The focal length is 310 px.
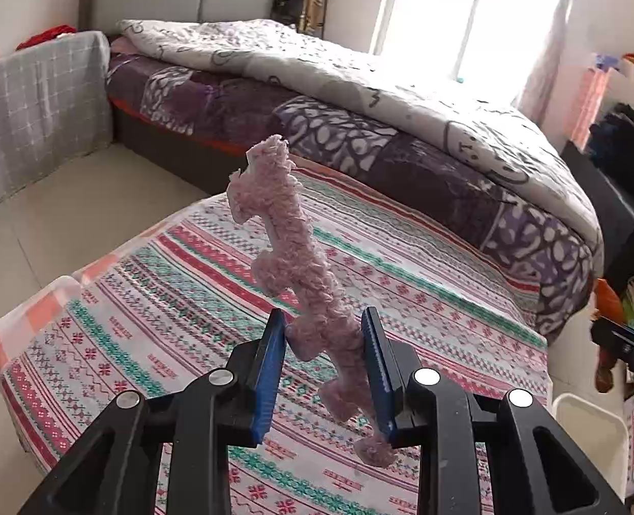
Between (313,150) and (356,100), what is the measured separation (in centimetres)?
17.1

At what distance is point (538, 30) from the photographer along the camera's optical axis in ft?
4.819

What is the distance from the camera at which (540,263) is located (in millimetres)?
503

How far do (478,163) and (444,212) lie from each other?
0.486 ft

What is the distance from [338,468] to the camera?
0.251 m

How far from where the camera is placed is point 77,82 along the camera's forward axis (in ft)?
2.633

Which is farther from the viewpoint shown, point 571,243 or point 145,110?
point 145,110

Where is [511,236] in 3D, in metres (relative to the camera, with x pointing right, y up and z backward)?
(0.379, 0.037, -0.525)

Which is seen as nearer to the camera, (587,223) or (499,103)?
(587,223)

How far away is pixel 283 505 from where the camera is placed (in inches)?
8.48

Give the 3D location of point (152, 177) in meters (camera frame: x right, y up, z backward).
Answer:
(-0.601, 0.284, -1.001)

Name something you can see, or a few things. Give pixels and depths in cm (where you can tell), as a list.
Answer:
- grey checked cover (34, 109)
- striped patterned cloth (208, 292): 37.2 cm
- white quilt (381, 92): 65.4 cm

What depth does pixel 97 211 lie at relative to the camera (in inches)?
32.88

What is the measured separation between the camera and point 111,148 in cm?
109.3

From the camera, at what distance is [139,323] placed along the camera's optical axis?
0.317 meters

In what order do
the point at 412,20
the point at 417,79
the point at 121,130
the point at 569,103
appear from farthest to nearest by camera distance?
the point at 412,20 > the point at 569,103 > the point at 417,79 > the point at 121,130

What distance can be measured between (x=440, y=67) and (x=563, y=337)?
7.553 feet

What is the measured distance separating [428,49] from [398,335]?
2623 mm
